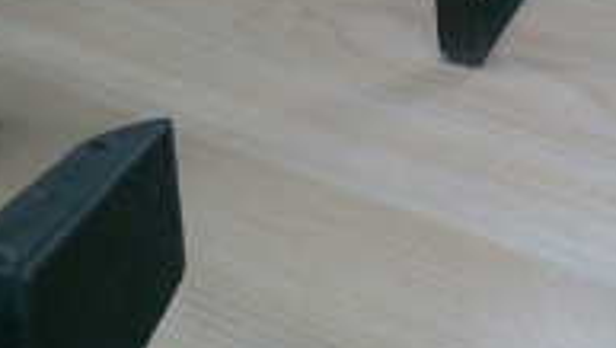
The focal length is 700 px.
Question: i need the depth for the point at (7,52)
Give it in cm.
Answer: 23.8 cm

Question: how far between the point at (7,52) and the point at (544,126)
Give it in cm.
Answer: 17.3 cm

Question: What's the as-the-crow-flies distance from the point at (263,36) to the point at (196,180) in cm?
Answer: 6.4 cm

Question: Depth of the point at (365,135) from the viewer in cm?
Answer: 18.1 cm

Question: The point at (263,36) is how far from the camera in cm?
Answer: 22.3 cm

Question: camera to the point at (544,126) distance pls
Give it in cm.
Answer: 17.3 cm

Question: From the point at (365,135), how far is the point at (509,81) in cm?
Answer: 4.4 cm

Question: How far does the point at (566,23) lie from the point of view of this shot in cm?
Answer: 20.4 cm

